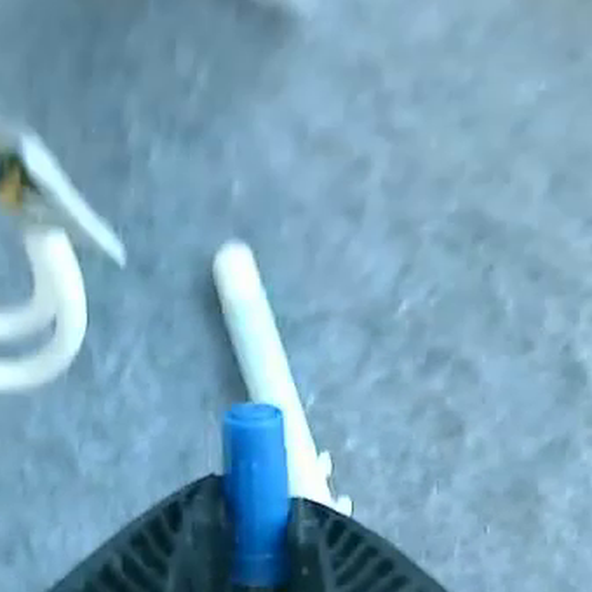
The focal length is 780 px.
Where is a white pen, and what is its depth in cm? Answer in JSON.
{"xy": [262, 357], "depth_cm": 20.6}
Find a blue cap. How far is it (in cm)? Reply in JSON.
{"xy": [255, 462], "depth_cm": 12.1}
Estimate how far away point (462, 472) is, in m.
0.211
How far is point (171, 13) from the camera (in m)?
0.235
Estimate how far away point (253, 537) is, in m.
0.121
